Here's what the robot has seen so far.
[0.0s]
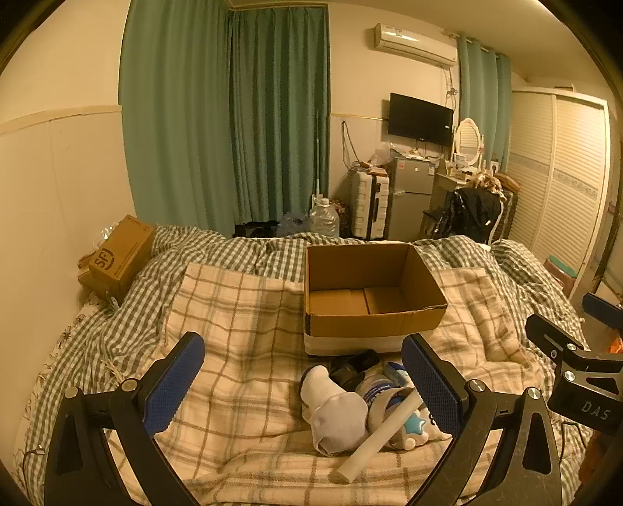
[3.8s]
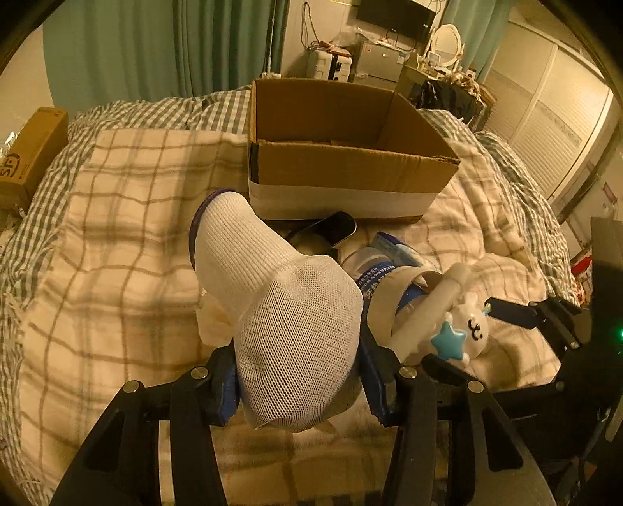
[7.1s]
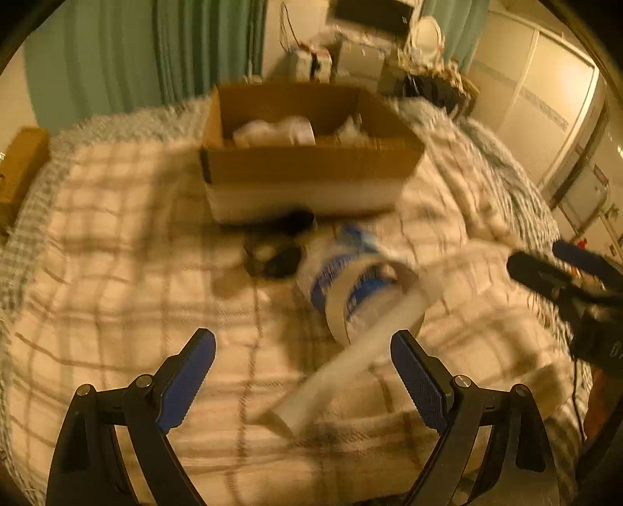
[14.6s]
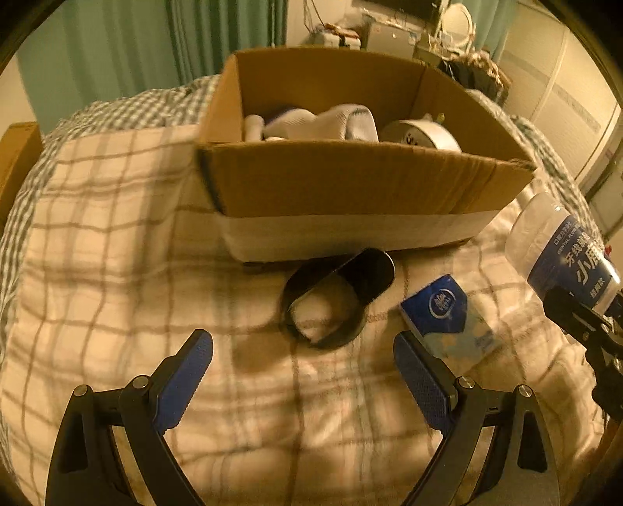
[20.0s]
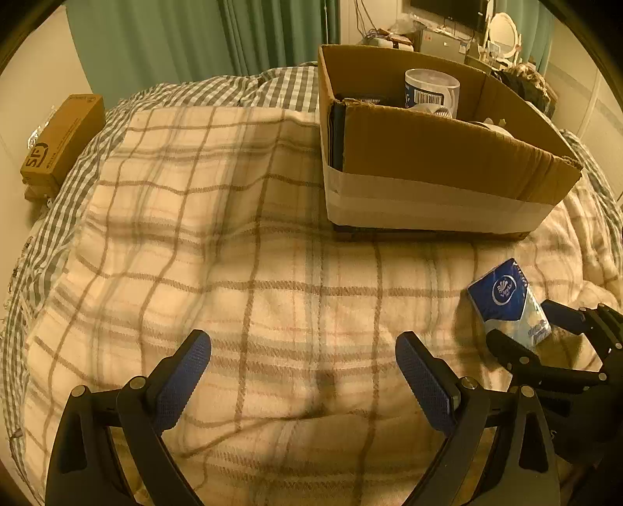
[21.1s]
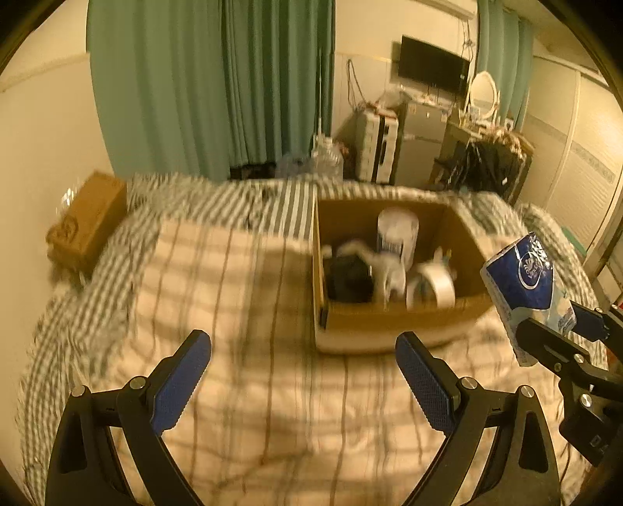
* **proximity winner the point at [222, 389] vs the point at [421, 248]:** point at [222, 389]
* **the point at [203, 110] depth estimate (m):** 1.258
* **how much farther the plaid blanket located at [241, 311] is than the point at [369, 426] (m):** 0.092
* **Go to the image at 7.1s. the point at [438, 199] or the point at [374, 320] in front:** point at [374, 320]
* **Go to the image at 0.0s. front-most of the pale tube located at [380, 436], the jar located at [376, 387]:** pale tube
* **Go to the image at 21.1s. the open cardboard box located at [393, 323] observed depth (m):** 0.214
